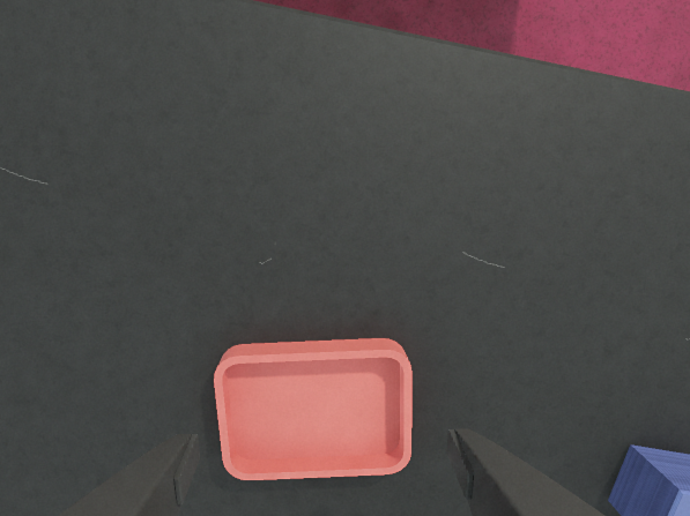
Left or right of the gripper: the cube at (654,494)?
right
How far left/right must the TCP travel to sit in line with point (313,125)? Measure in cm.
left by 0.4 centimeters
Which one is closer to the fingertips here, point (301,194) or the tray at (314,409)?
the tray at (314,409)
From the fingertips, how far forward (along the gripper axis) is the cube at (654,494)? Measure in cm.
about 4.2 centimeters
need to line up on point (124,177), how much each way
Measure in cm.
left by 9.1 centimeters, up by 9.0 centimeters
How big a vertical shift, in the gripper frame, aims the gripper at the cube at (654,494)? Measure in cm.
down by 6.2 centimeters
Is point (313,125) still farther away than 20 centimeters along the line the tool tip is pointing? Reply YES or NO.
NO
Point (313,125) relative to the end effector axis, up/down, as seen from the wrist camera? Measure in cm.
up by 11.3 centimeters
